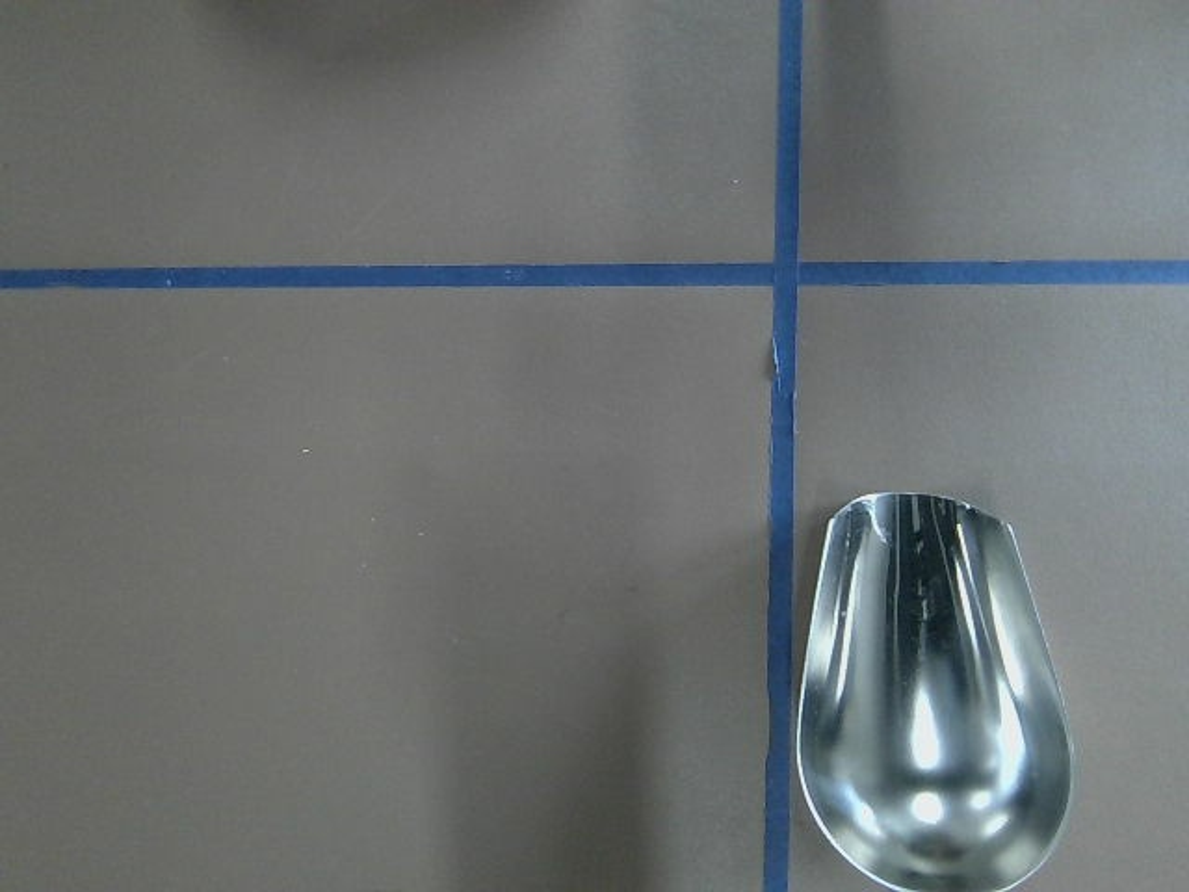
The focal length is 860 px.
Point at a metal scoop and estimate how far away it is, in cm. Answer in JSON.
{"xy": [935, 753], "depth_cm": 33.1}
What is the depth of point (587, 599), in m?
0.371
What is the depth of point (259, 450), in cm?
39.5
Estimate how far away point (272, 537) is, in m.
0.391
